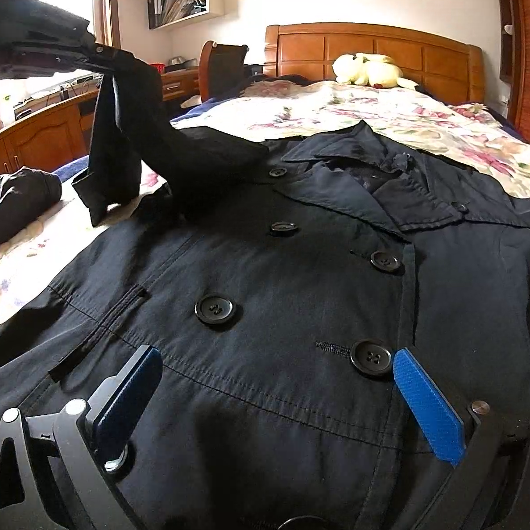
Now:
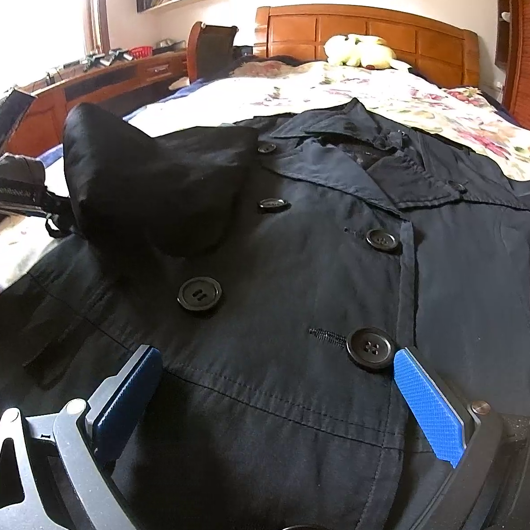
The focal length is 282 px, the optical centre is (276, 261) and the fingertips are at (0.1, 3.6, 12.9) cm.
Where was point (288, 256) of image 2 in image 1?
[298, 275]
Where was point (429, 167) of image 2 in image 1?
[433, 189]
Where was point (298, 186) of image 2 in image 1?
[307, 210]
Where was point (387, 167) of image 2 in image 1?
[392, 190]
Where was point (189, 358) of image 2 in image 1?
[205, 364]
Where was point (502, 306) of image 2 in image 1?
[495, 317]
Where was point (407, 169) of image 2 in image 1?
[411, 191]
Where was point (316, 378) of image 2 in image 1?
[322, 384]
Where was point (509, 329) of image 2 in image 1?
[502, 339]
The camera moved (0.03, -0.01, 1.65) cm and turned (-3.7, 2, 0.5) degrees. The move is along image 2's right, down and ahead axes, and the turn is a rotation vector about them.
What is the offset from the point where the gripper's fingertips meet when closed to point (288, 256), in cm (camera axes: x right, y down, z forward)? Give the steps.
In image 1: (298, 275)
Lens distortion: small
With the camera's turn undone = (298, 275) rotated by (3.7, -2, -0.5) degrees = (288, 257)
Parallax in y = 257 - 256 = 1 px, too small to triangulate
Estimated depth ~ 17.9 cm
Right of the camera = (x - centre x) * depth / focal length = (288 - 276) * 17.9 / 282 = 0.8 cm
Down from the camera = (y - centre y) * depth / focal length = (256 - 261) * 17.9 / 282 = -0.3 cm
Offset = (right, down, depth) - fingertips = (0.8, -0.3, 17.9) - (0.1, 3.6, 12.9) = (0.7, -3.9, 5.0) cm
Is that point where the fingertips would close? no
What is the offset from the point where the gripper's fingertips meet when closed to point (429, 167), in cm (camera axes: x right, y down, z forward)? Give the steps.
In image 1: (433, 189)
Lens distortion: too large to triangulate
Estimated depth ~ 27.4 cm
Right of the camera ~ 17.5 cm
Down from the camera ~ -10.7 cm
Offset = (right, down, depth) - fingertips = (17.5, -10.7, 27.4) - (0.1, 3.6, 12.9) = (17.4, -14.3, 14.5) cm
Is that point where the fingertips would close? no
